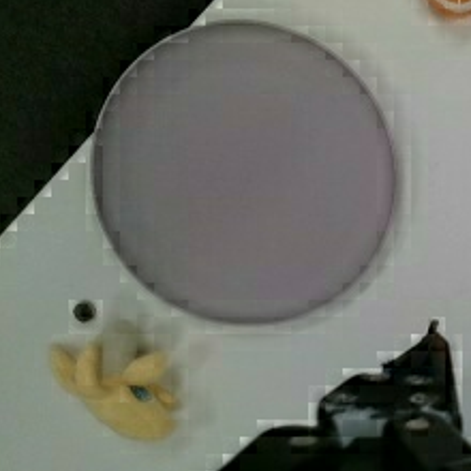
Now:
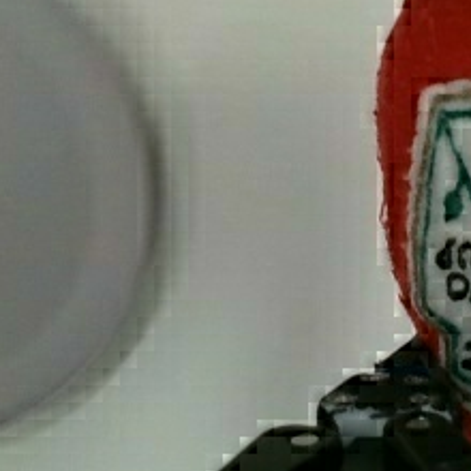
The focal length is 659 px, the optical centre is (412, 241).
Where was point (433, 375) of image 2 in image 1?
on the gripper
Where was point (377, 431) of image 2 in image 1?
on the gripper
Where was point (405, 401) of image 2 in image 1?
on the gripper
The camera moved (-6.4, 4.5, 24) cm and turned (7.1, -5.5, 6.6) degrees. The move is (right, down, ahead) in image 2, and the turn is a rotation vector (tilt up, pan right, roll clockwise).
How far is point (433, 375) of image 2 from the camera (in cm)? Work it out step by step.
Same point in image 1: it moves with the camera, so can't triangulate
Depth ≈ 13.6 cm
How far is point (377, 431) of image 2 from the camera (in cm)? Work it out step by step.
Same point in image 1: it moves with the camera, so can't triangulate
Depth ≈ 11.4 cm
